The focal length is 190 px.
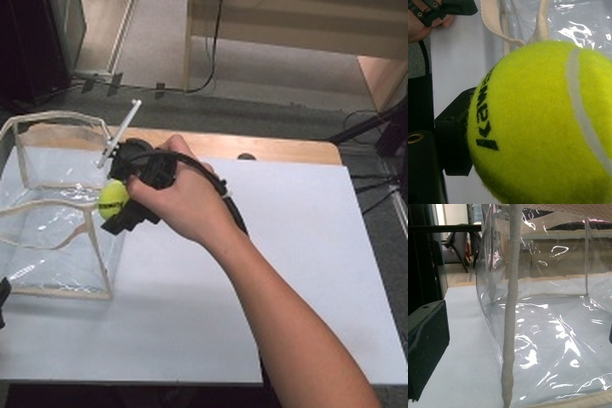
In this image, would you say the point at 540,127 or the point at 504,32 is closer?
the point at 540,127

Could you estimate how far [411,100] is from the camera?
469 mm

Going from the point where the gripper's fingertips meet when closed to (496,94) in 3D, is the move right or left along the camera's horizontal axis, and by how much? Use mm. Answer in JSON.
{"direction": "left", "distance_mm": 28}

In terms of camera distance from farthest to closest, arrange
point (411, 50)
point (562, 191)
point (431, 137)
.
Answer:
point (411, 50), point (431, 137), point (562, 191)

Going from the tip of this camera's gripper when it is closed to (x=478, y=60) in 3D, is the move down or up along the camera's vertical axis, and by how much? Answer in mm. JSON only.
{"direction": "up", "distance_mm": 80}

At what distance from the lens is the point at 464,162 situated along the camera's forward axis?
0.270ft

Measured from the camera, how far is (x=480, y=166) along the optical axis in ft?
0.217

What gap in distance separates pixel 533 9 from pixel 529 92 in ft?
1.088

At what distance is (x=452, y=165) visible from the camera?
82 mm

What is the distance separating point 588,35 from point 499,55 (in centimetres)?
16.1

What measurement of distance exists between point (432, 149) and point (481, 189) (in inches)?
10.06

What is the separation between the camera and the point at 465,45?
0.353 meters

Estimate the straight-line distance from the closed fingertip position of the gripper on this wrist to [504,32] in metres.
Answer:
0.262

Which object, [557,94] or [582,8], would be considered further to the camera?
[582,8]

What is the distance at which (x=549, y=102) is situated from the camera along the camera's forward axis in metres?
0.055

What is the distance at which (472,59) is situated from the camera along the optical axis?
345 millimetres

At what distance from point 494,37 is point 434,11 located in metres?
0.116

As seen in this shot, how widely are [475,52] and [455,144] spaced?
0.954ft

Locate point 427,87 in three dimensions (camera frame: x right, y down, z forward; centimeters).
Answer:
(-19.6, -3.4, 47.6)

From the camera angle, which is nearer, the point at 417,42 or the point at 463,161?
the point at 463,161

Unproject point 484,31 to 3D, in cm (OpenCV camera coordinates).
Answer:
(-4.5, -13.2, 35.1)

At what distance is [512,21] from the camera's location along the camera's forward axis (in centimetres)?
34.4

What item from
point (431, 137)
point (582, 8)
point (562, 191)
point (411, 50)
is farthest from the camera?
point (411, 50)

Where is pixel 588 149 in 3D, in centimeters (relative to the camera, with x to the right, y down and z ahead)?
(2.2, 1.3, 5.0)

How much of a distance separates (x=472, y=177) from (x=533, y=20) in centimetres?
28.9

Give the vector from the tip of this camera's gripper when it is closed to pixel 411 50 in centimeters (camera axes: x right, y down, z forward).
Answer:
(-60.9, -31.7, 108.5)

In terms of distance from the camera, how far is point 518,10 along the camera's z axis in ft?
1.139
